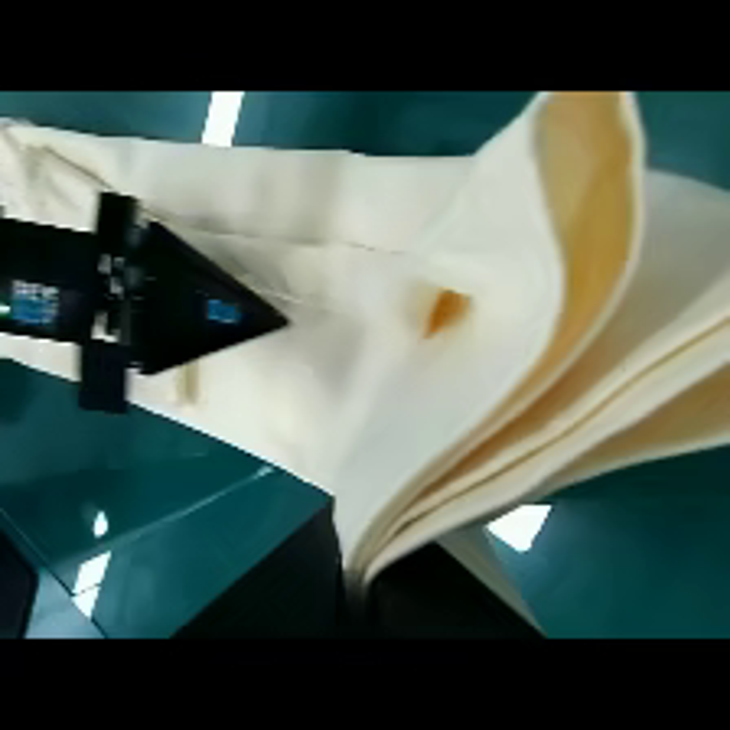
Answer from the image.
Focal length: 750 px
Give me the depth of the spot at pixel (x=549, y=536). [mm] Roughly 359 millimetres.
Is the spot at pixel (x=422, y=607) more in the foreground than the spot at pixel (x=558, y=614)? Return a boolean. true
Estimate the distance that separates the spot at pixel (x=422, y=607) and the spot at pixel (x=532, y=526). [mm] 264 millimetres
Work out whether the spot at pixel (x=532, y=526) or the spot at pixel (x=402, y=598) is the more distant one. I'd go with the spot at pixel (x=532, y=526).
depth from camera for the spot at pixel (x=689, y=607)
[mm] 324 millimetres.
